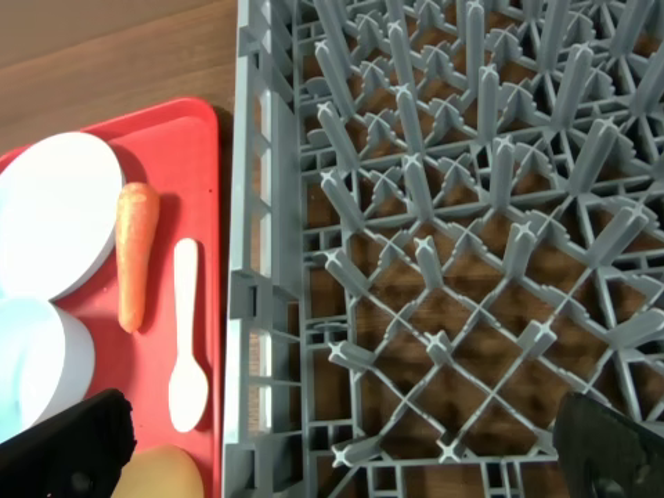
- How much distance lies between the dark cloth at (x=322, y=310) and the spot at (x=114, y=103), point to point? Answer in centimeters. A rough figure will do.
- not in frame
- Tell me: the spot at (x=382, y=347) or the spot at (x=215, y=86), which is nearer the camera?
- the spot at (x=382, y=347)
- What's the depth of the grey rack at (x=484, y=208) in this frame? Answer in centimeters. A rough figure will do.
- 32 centimeters
